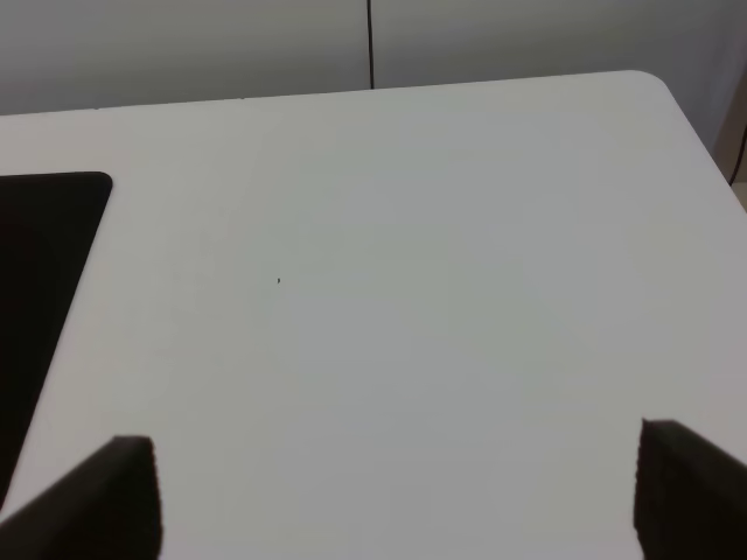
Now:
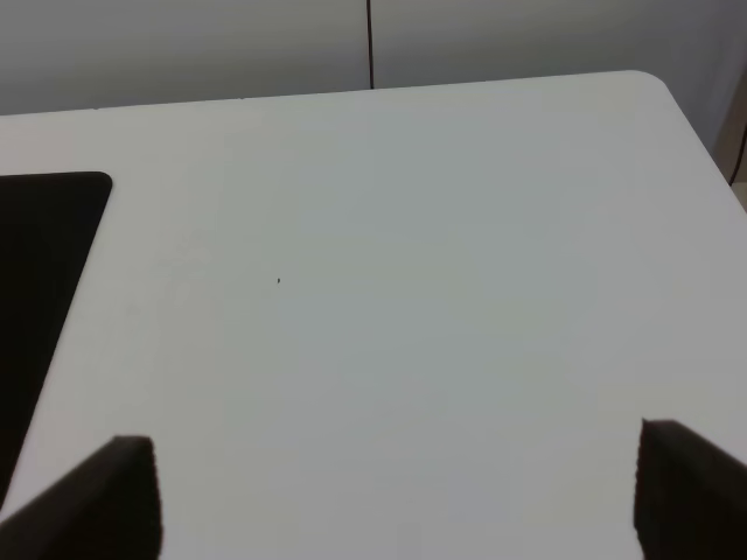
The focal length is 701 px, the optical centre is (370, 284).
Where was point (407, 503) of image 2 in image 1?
[407, 504]
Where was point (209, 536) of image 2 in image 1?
[209, 536]
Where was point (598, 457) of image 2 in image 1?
[597, 459]
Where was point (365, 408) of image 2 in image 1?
[365, 409]
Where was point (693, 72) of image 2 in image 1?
[694, 72]
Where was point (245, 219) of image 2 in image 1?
[245, 220]
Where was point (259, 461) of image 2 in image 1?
[259, 462]
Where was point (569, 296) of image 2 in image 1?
[568, 297]
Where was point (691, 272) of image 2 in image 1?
[691, 273]
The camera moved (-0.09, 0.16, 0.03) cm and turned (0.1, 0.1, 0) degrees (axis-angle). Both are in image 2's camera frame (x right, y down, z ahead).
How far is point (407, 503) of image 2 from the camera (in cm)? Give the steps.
In image 1: (407, 504)
Lens distortion: small
Corrected for the turn = (407, 504) rotated by (-0.1, -0.1, 0) degrees = (406, 505)
Parallax in y = 505 − 503 = 2 px, too small to triangulate
Depth ≈ 39.5 cm
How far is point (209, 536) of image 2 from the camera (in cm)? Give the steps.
In image 1: (209, 536)
Lens distortion: small
Corrected for the turn = (209, 536) rotated by (-0.1, -0.1, 0) degrees = (208, 537)
Parallax in x = 208 − 209 = -1 px, too small to triangulate
Depth ≈ 39.0 cm
